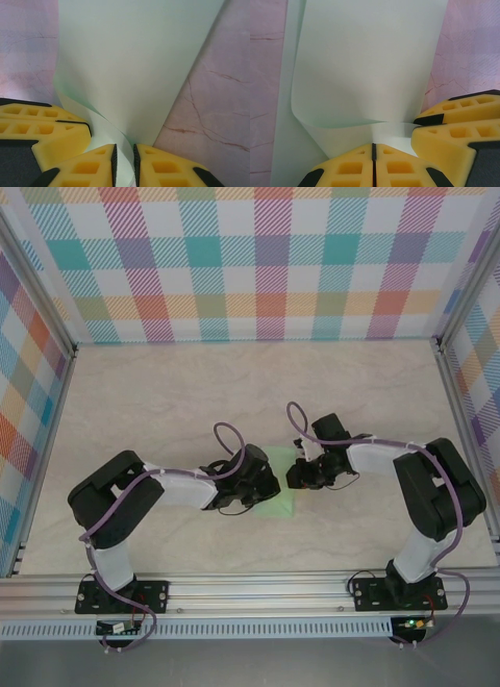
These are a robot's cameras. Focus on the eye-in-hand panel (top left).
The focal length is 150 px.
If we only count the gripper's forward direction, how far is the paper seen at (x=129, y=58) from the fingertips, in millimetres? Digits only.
15
